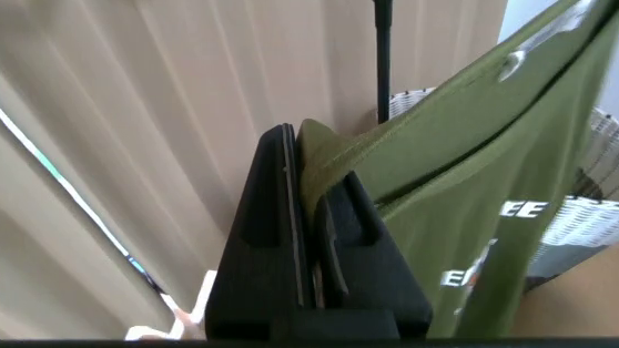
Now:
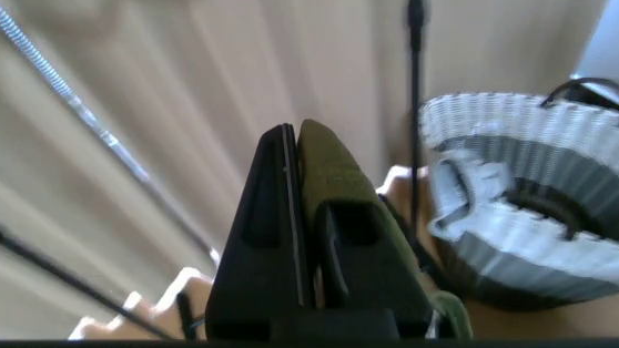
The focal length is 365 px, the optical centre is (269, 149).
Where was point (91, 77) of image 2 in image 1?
[19, 75]
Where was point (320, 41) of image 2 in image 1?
[273, 46]
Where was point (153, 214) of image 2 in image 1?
[95, 255]
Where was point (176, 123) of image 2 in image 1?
[122, 139]
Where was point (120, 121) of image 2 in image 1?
[55, 133]
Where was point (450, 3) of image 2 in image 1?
hidden
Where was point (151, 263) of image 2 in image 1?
[91, 323]
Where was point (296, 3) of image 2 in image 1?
[248, 5]
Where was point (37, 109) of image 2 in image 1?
out of view
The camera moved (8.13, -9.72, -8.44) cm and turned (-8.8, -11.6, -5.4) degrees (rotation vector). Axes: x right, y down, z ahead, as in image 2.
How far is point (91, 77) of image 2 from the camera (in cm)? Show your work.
Same point in image 1: (19, 75)
Lens distortion: small
With the camera's turn undone = (19, 75) rotated by (8.8, 11.6, 5.4) degrees = (117, 7)
Disparity in y = 7 - 77 = -70 px
Pixels from centre = 7 - 149 = -142 px
Depth = (focal length * move down - pixels from centre * move ahead) / disparity = (365 * (-9.72) - (-142) * (-8.44)) / (-70) = (-3547.8 - 1198.48) / (-70) = -4746.28 / (-70) = 67.8 cm
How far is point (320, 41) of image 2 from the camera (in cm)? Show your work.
Same point in image 1: (273, 46)
Lens distortion: small
With the camera's turn undone = (273, 46) rotated by (8.8, 11.6, 5.4) degrees = (364, -17)
Disparity in y = -17 - 41 = -58 px
Pixels from centre = -17 - 149 = -166 px
Depth = (focal length * move down - pixels from centre * move ahead) / disparity = (365 * (-9.72) - (-166) * (-8.44)) / (-58) = (-3547.8 - 1401.04) / (-58) = -4948.84 / (-58) = 85.3 cm
